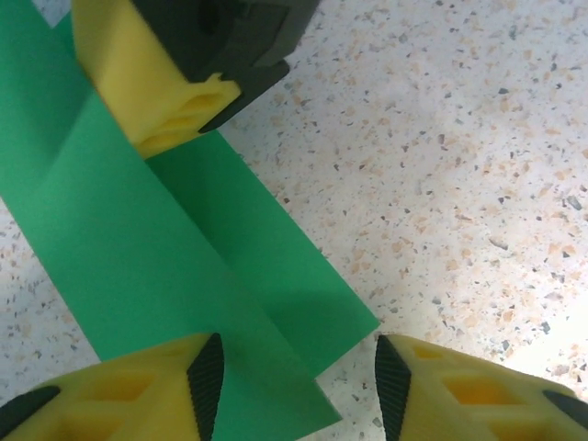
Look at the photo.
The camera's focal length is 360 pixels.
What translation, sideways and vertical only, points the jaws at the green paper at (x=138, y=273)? Left: 5.0 cm, up: 0.7 cm.
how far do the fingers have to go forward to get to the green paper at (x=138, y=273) About 2.3 cm.
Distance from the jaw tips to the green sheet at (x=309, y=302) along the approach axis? About 3.4 cm.
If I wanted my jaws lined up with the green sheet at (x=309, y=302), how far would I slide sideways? Right: 0.4 cm.
